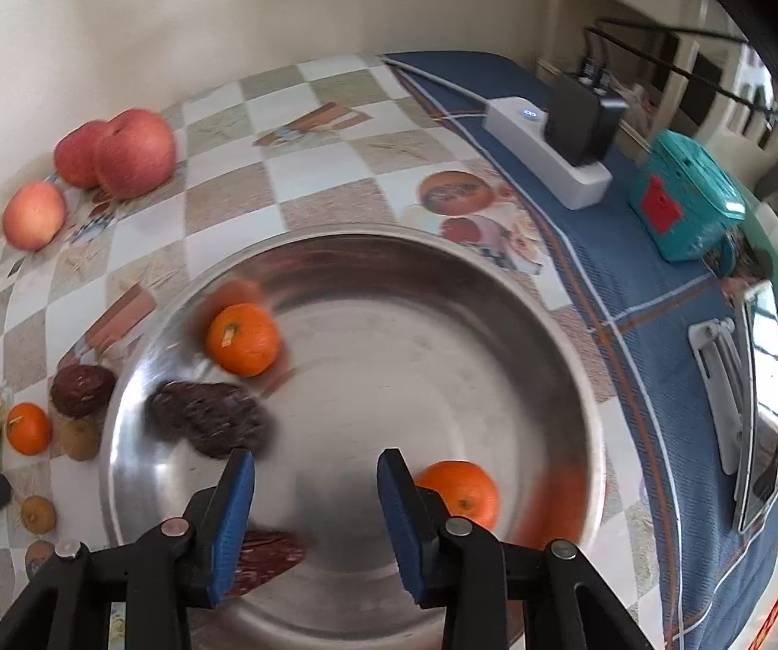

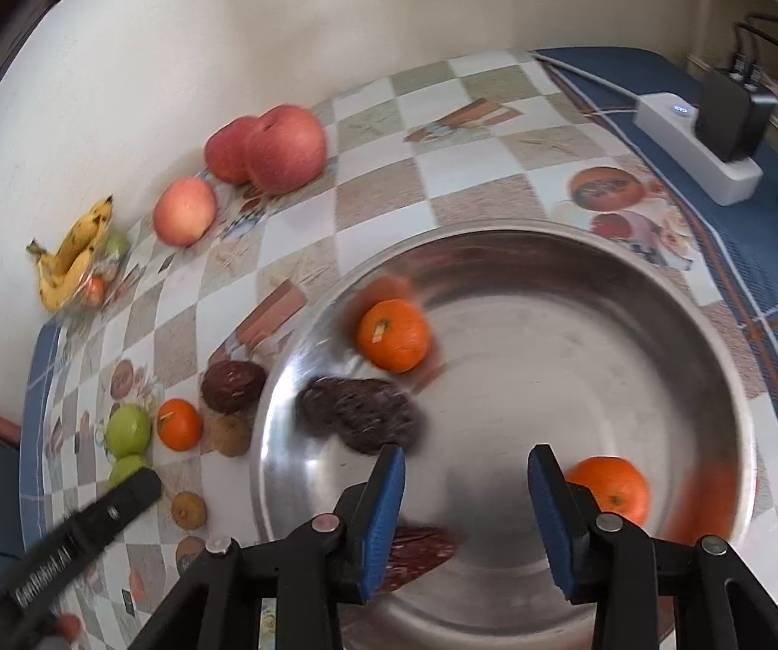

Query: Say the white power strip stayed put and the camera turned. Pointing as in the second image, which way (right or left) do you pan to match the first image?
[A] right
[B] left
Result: A
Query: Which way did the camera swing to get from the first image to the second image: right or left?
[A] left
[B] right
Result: A
